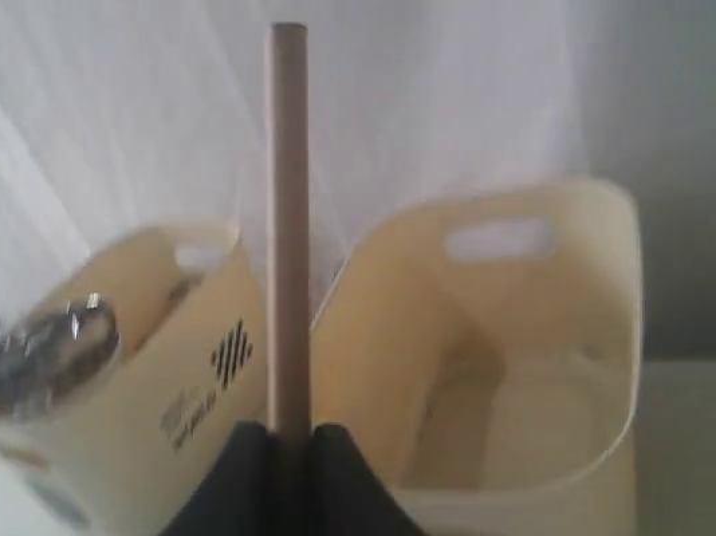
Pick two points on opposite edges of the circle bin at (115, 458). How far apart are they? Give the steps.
True span ≈ 23.0 cm
Edges: (29, 485), (251, 271)
Apparent span = √((251 − 29)² + (485 − 271)²) = 308 px
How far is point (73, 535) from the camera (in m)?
0.555
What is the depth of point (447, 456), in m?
0.458
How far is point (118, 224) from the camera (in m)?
0.699
